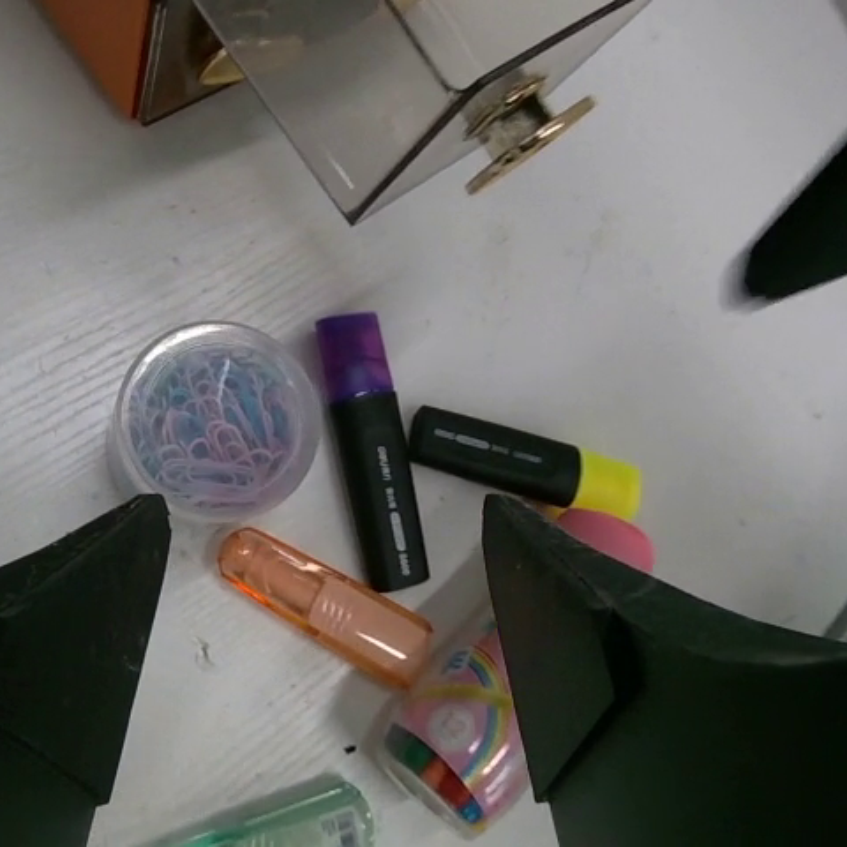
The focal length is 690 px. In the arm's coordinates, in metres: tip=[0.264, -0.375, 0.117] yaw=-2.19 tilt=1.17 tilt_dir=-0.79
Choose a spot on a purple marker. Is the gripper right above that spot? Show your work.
Purple marker: pixel (360, 383)
Going straight down, the gripper lands at: (225, 546)
Error right in the image: about 0.046 m
Error up in the image: about 0.060 m
Image right, in the arm's axes = (cos(yaw), sin(yaw)) = (cos(-2.19), sin(-2.19)) = (-0.580, -0.814)
Image up, in the arm's axes = (-sin(yaw), cos(yaw)) = (0.814, -0.580)
Move = error right * image right + error up * image up = 0.046 * (-0.580, -0.814) + 0.060 * (0.814, -0.580) = (0.022, -0.072) m
Target = tip + move = (0.264, -0.375) + (0.022, -0.072) = (0.286, -0.447) m
Length of the move = sqrt(0.022^2 + (-0.072)^2) = 0.075 m
Lined up (within 0.02 m)? 0.075 >= 0.02, so no
